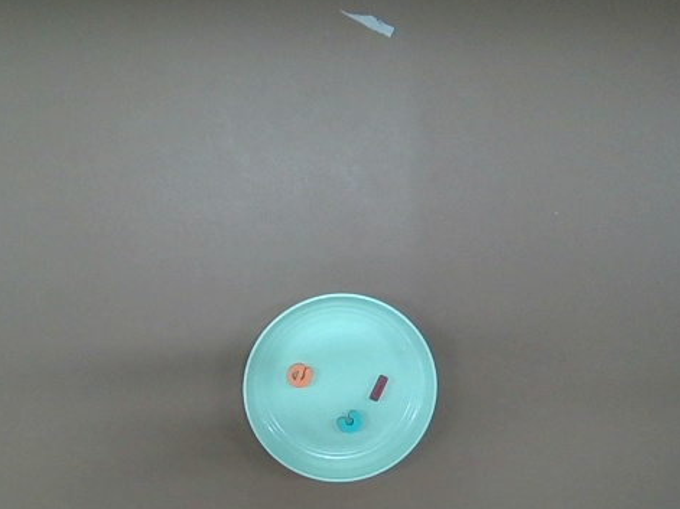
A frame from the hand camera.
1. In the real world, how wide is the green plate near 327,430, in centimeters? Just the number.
19.8
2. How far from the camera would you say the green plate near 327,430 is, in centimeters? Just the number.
59.7
